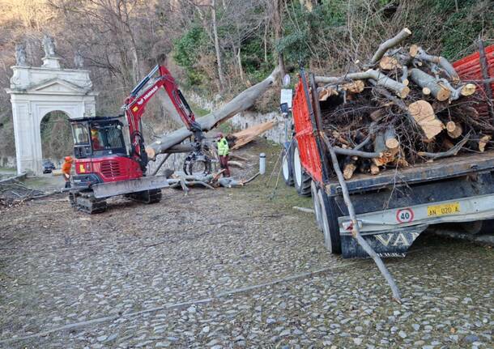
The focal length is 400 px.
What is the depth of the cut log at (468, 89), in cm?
462.9
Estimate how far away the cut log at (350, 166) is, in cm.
476.2
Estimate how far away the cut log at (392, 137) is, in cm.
464.1
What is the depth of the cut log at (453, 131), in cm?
494.9
